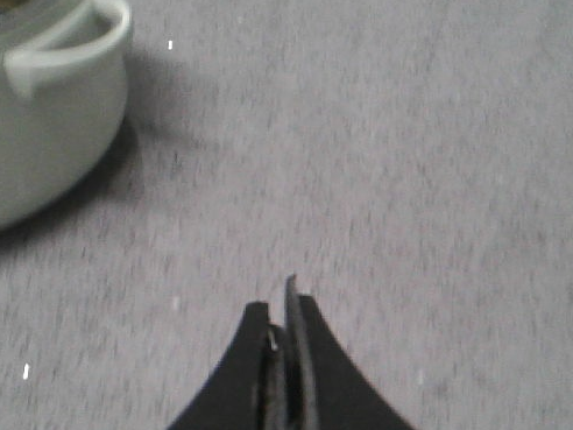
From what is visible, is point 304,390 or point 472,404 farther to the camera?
point 472,404

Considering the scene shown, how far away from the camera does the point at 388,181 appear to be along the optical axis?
38.9 cm

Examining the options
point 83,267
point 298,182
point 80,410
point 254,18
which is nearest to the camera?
point 80,410

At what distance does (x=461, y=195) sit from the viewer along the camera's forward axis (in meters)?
0.385

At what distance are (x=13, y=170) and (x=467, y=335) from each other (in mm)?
256

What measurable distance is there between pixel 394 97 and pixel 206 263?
0.701 ft

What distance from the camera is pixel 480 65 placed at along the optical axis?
1.600ft

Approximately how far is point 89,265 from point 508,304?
0.239 metres

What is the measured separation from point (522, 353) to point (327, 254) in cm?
11.6

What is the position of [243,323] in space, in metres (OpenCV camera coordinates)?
(-0.008, 0.019, 0.102)

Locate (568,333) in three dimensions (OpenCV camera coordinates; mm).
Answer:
(153, 64, 322)

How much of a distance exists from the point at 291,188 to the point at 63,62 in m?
0.168

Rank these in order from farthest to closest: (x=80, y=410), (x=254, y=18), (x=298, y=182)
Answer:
1. (x=254, y=18)
2. (x=298, y=182)
3. (x=80, y=410)

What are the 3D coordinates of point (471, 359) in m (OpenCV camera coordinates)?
(0.096, 0.075, 0.307)

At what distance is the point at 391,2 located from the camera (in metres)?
0.549

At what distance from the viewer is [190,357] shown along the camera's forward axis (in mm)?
296

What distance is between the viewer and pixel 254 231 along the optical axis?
352mm

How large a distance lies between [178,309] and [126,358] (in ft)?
0.121

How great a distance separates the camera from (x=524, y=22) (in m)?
0.540

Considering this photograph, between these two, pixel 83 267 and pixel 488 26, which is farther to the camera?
pixel 488 26

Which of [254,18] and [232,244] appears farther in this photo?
[254,18]

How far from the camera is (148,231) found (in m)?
0.347

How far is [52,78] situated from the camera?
0.868 feet
